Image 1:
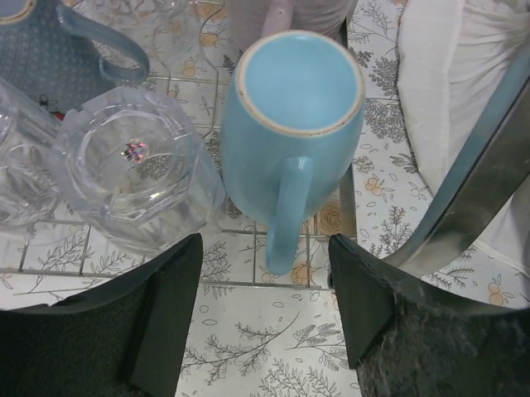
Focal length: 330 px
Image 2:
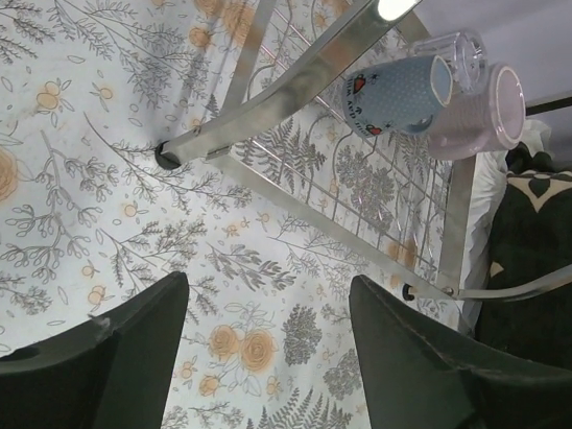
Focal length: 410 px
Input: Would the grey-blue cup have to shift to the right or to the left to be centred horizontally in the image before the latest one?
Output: right
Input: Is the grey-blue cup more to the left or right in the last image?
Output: right
